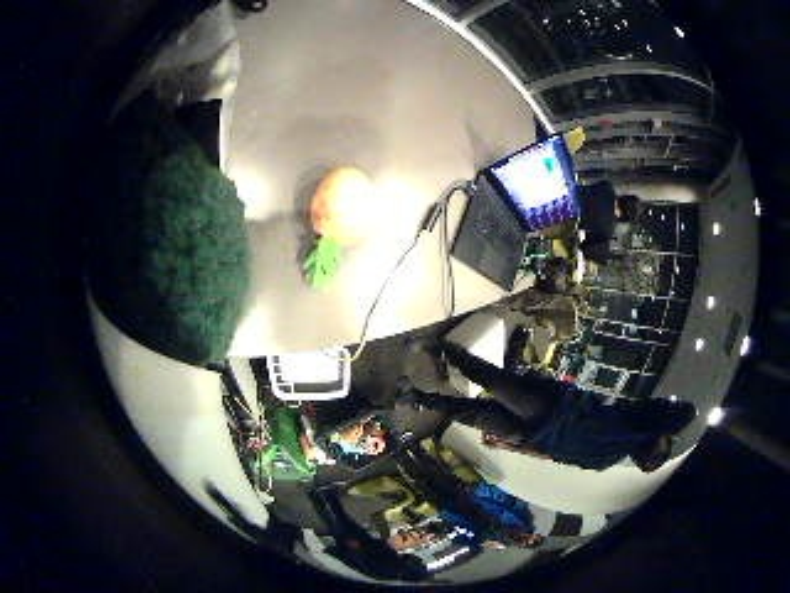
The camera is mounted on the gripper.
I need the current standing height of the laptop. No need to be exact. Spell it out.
Twenty centimetres
